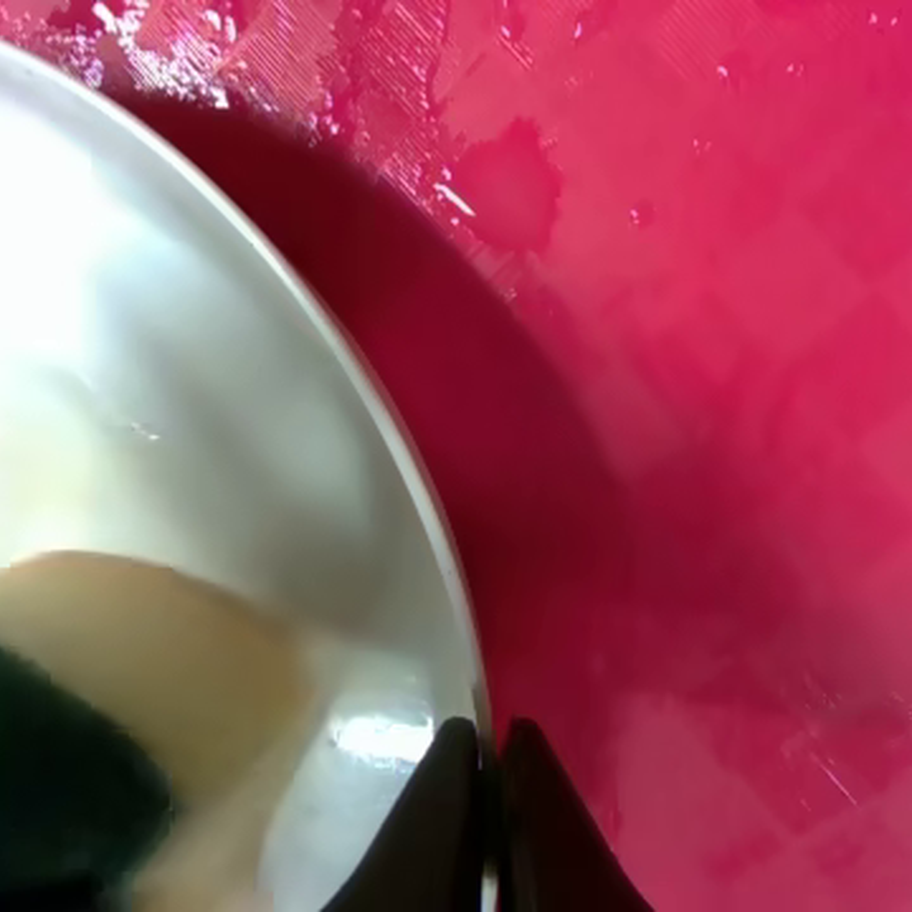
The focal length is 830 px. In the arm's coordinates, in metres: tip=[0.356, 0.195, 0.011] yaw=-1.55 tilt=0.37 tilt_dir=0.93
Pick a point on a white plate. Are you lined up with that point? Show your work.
White plate: at (16, 330)
Spot straight below the gripper: (525, 686)
Offset right in the picture ≈ -0.076 m
Offset up in the picture ≈ 0.047 m
Picture right, in the arm's axes = (cos(yaw), sin(yaw)) = (cos(-1.55), sin(-1.55)) = (0.021, -1.000)
Picture up, in the arm's axes = (-sin(yaw), cos(yaw)) = (1.000, 0.021)
Move = offset right × picture right + offset up × picture up = -0.076 × (0.021, -1.000) + 0.047 × (1.000, 0.021) = (0.045, 0.077) m
Goal = tip + move = (0.356, 0.195) + (0.045, 0.077) = (0.401, 0.272) m
Length of the move = √(0.045² + 0.077²) = 0.089 m
Lined up (within 0.02 m)? 0.089 ≥ 0.02, so no
